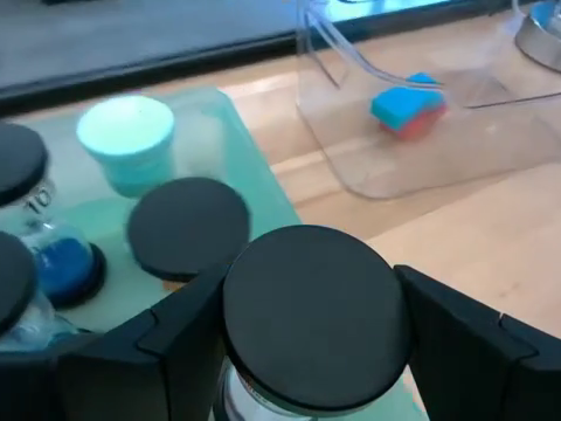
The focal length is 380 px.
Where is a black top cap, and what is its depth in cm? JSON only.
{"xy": [320, 339], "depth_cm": 8.6}
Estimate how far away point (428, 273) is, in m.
0.254
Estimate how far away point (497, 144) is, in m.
0.302
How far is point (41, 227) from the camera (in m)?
0.179
